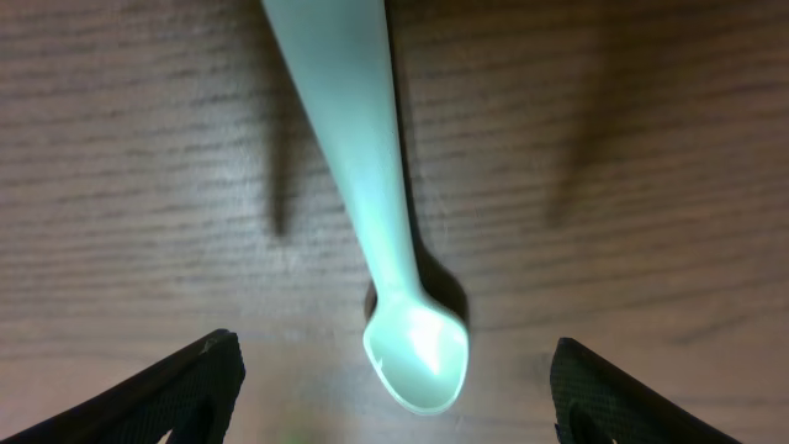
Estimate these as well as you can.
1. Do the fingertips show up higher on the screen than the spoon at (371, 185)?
no
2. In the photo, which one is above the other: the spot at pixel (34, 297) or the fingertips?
the spot at pixel (34, 297)
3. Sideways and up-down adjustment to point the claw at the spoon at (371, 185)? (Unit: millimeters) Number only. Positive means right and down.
-4, -40
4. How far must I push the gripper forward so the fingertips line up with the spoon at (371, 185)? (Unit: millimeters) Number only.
15
